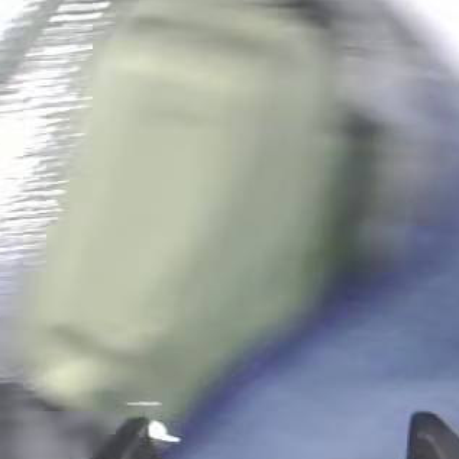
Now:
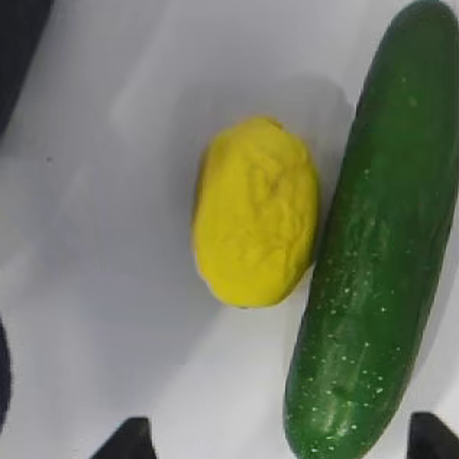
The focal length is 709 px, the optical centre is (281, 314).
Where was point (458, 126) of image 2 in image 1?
out of view
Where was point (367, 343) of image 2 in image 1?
out of view
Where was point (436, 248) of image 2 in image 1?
out of view
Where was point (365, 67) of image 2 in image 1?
out of view
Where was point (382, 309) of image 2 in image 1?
out of view
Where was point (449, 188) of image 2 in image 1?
out of view
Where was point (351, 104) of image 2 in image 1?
out of view
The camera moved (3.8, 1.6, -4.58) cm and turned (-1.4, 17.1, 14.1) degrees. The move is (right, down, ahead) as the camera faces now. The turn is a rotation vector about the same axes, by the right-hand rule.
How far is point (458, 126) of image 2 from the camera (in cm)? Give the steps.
Match in image 1: out of view, so can't triangulate
Depth by eye ≈ 25.5 cm
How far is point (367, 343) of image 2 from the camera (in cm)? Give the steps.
Match in image 1: out of view, so can't triangulate
Depth by eye ≈ 25.3 cm
